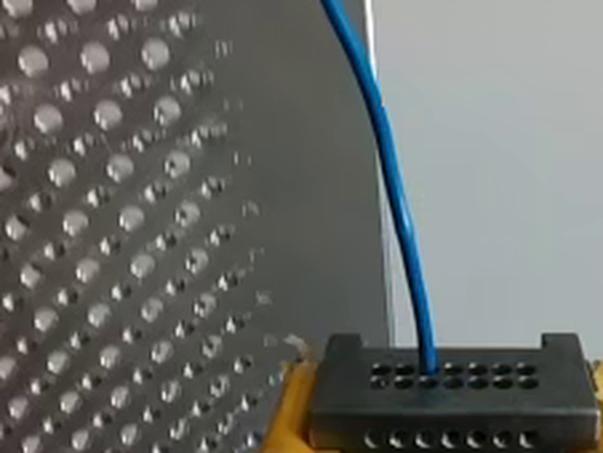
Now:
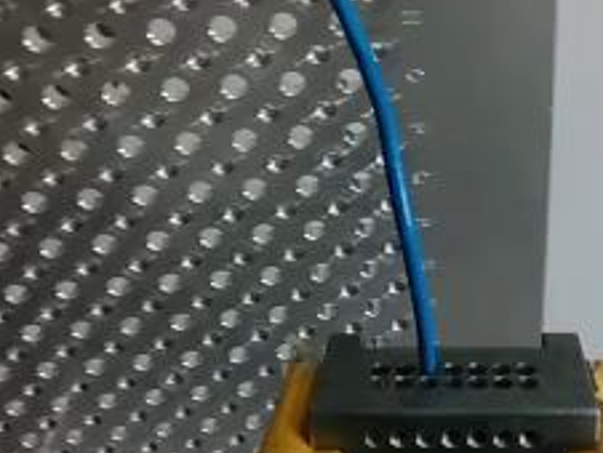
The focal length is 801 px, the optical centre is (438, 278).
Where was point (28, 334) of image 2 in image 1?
out of view
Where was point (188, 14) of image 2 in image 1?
[80, 351]
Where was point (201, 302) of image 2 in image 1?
out of view
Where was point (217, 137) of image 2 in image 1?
[107, 437]
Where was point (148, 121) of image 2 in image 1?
[46, 429]
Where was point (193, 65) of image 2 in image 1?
[85, 386]
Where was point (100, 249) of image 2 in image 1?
out of view
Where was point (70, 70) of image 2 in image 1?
out of view
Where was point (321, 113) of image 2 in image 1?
[196, 413]
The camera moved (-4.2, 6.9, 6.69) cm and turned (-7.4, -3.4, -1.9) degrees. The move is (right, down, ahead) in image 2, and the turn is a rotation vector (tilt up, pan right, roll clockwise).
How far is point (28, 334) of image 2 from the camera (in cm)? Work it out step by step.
Same point in image 1: out of view, so can't triangulate
Estimated depth ~ 33.4 cm
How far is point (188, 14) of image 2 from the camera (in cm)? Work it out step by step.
Same point in image 1: (80, 351)
Lens distortion: small
Without the rotation = (80, 351) rotated by (7.4, 3.4, 1.9) degrees = (136, 236)
Disparity in y = 236 - 14 = 222 px
Pixels from centre = 236 - 278 = -42 px
Depth = (focal length * move down - pixels from centre * move ahead) / disparity = (801 * 6.9 - (-42) * 6.69) / 222 = (5526.9 - (-280.98)) / 222 = 5807.88 / 222 = 26.2 cm
